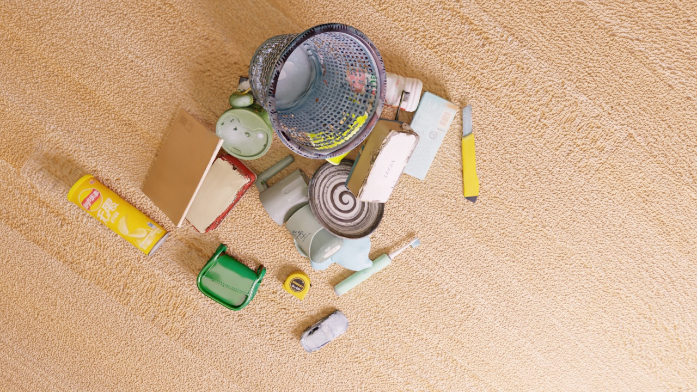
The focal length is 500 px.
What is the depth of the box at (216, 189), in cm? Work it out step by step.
Edges: (242, 161), (191, 224)
Real span ~ 17.1 cm
Span in pixels = sqrt((242 - 191)**2 + (224 - 161)**2) = 81 px
Depth = focal length * real span / span in pixels = 500 * 17.1 / 81 = 105.6 cm
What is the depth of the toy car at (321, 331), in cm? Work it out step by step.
Edges: (301, 345), (346, 316)
Real span ~ 12.2 cm
Span in pixels = sqrt((346 - 301)**2 + (345 - 316)**2) = 54 px
Depth = focal length * real span / span in pixels = 500 * 12.2 / 54 = 113.0 cm
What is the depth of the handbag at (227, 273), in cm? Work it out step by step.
Edges: (205, 264), (256, 293)
Real span ~ 13.1 cm
Span in pixels = sqrt((256 - 205)**2 + (293 - 264)**2) = 59 px
Depth = focal length * real span / span in pixels = 500 * 13.1 / 59 = 111.0 cm
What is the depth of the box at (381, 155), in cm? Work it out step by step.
Edges: (401, 121), (361, 201)
Real span ~ 17.9 cm
Span in pixels = sqrt((401 - 361)**2 + (201 - 121)**2) = 89 px
Depth = focal length * real span / span in pixels = 500 * 17.9 / 89 = 100.6 cm
